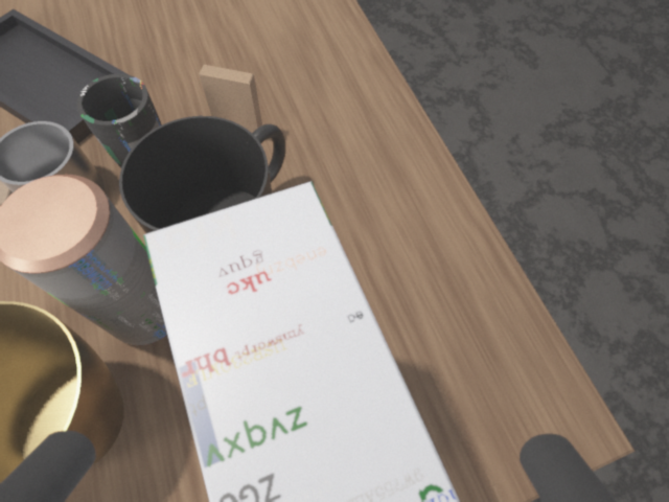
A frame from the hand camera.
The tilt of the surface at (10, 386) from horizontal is 76°.
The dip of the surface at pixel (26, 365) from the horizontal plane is 77°.
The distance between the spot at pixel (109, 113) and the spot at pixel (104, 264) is 19 cm.
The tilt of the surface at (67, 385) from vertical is 90°.
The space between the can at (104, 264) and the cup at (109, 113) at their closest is 9 cm.
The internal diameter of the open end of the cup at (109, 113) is 4 cm.
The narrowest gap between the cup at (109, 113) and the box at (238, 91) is 4 cm.
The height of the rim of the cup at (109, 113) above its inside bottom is 7 cm.
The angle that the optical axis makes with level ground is 64°.
